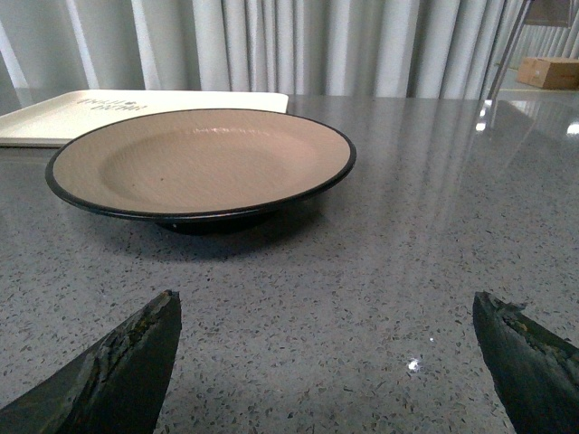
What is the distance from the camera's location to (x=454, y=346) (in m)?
0.176

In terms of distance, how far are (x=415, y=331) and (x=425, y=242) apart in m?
0.090

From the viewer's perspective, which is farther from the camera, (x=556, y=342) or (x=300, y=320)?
(x=300, y=320)

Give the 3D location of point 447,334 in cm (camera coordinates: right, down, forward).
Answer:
(8.1, 5.8, 18.4)

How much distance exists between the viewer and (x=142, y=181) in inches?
11.63

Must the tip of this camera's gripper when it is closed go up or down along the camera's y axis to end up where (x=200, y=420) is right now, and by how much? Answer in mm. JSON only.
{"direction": "down", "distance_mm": 58}

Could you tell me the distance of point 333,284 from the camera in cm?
21.7

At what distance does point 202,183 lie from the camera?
30.1 cm

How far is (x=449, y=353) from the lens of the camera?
173mm

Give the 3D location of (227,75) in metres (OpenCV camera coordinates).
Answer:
(-0.121, -0.283, 0.696)

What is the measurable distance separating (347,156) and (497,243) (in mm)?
124

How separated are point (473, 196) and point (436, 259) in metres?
0.119

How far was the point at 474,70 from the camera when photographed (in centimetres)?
66.1

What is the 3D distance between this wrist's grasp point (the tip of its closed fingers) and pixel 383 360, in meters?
0.089

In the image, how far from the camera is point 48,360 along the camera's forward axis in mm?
168

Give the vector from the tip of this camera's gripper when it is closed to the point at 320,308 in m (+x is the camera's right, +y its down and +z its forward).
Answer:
(0.009, 0.026, 0.098)

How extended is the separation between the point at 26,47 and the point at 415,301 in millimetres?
851

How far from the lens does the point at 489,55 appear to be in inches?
25.34

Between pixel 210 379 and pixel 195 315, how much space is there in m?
0.042

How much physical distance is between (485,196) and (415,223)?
0.093m

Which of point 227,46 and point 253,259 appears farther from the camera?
point 227,46

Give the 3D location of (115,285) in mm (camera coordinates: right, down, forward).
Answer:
(-104, 38, 214)

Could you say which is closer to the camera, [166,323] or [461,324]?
[166,323]

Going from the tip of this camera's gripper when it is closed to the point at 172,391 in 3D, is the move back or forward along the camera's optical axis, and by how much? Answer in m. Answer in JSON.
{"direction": "forward", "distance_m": 0.054}

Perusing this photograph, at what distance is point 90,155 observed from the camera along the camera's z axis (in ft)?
0.924

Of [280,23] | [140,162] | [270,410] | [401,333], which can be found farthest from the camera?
[280,23]

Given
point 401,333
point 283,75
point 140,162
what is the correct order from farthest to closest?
point 283,75
point 140,162
point 401,333
